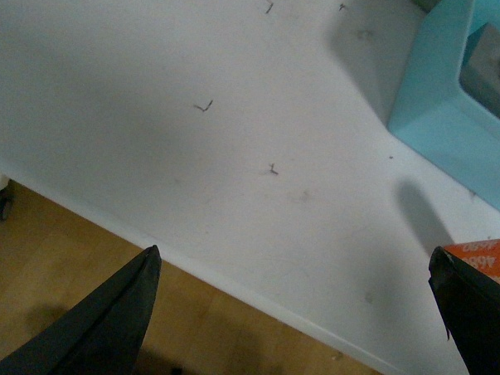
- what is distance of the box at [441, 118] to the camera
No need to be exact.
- around 34 cm
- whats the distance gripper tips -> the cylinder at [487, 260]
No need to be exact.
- around 31 cm
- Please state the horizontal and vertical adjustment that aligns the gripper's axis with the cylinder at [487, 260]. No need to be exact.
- right 21 cm and down 16 cm
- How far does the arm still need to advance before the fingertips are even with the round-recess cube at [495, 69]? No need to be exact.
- around 31 cm
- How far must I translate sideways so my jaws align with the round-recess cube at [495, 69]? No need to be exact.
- right 26 cm
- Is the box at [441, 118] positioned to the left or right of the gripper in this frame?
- right
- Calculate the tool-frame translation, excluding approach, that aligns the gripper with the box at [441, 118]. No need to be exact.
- right 18 cm and down 4 cm
